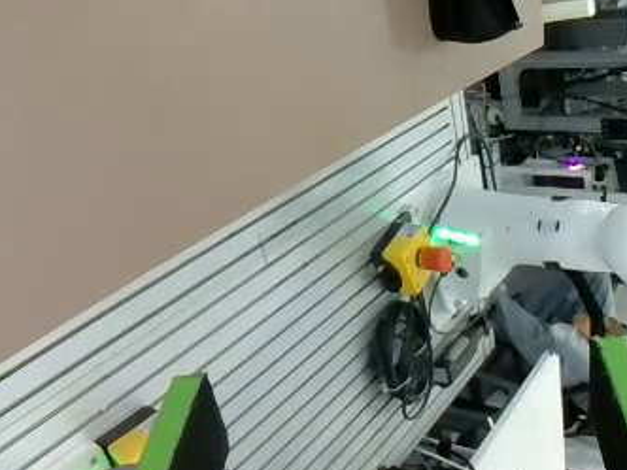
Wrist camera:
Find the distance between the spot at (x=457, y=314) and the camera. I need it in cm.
114.9 centimeters
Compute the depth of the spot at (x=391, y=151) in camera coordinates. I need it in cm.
100.0 centimeters
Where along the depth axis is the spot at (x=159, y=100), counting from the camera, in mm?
508 millimeters
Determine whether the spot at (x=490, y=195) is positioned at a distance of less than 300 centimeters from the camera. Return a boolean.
True
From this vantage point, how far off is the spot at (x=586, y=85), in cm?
258.4 centimeters
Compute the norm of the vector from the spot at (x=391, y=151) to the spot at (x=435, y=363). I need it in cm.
37.9 centimeters
